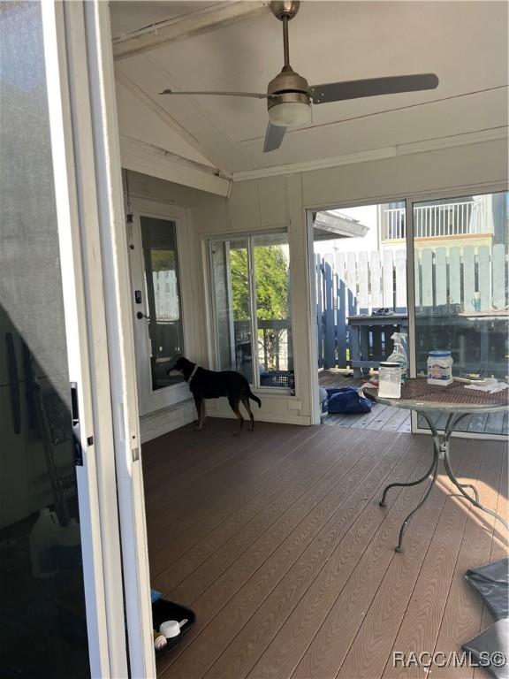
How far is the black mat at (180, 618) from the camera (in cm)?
203.7
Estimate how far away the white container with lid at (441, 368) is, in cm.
283.0
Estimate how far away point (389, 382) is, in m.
2.625
